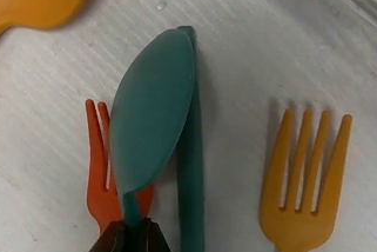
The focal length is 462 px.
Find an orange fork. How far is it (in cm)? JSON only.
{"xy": [303, 189], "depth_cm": 14.1}
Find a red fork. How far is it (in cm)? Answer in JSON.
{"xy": [97, 191], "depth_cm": 15.8}
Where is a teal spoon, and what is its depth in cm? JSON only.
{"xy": [152, 109], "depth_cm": 11.9}
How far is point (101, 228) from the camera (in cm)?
16.2
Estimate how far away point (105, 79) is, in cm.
14.6
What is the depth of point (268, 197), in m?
0.144
